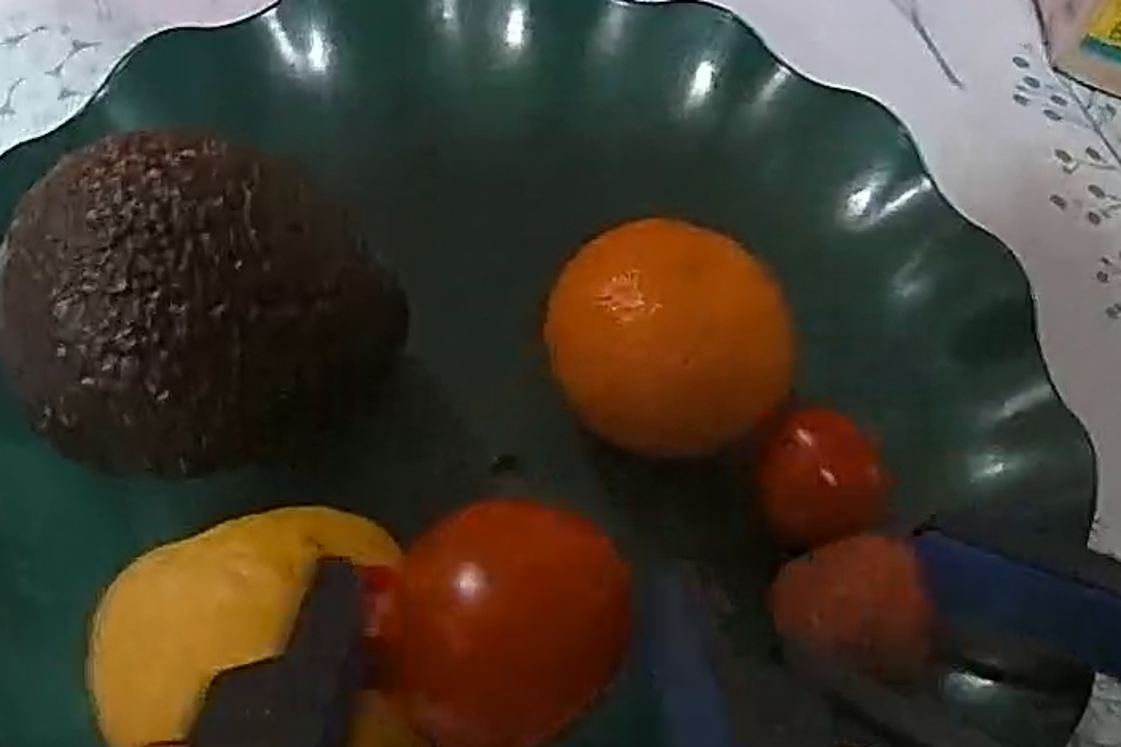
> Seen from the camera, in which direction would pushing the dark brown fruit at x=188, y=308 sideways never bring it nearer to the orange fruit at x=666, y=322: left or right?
left
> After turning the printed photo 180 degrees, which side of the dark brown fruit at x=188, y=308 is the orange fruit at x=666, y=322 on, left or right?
left
